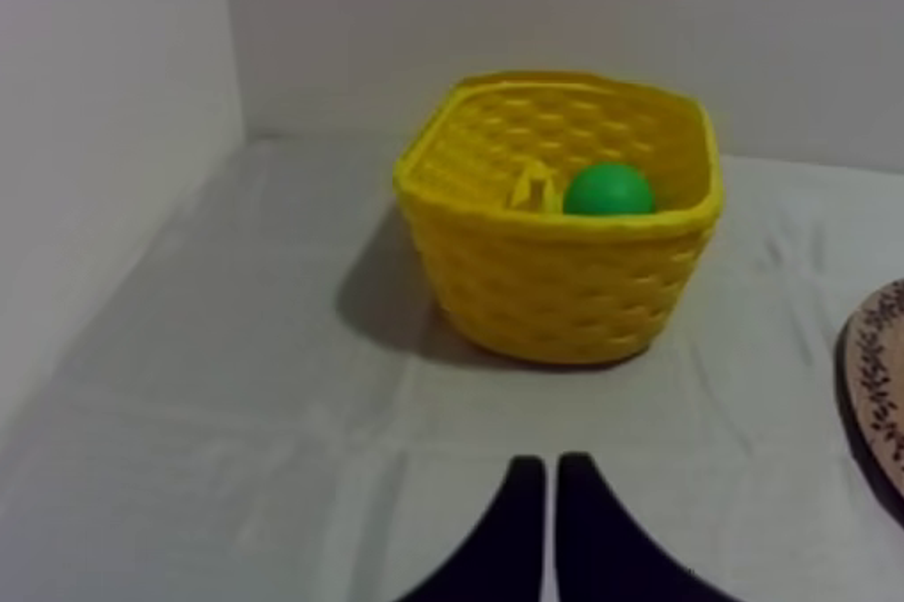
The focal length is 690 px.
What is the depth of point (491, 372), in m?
0.425
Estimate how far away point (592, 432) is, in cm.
38.7
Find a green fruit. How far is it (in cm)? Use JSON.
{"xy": [608, 192], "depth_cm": 47.9}
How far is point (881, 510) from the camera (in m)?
0.332
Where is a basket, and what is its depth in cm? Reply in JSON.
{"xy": [551, 290], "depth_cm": 37.6}
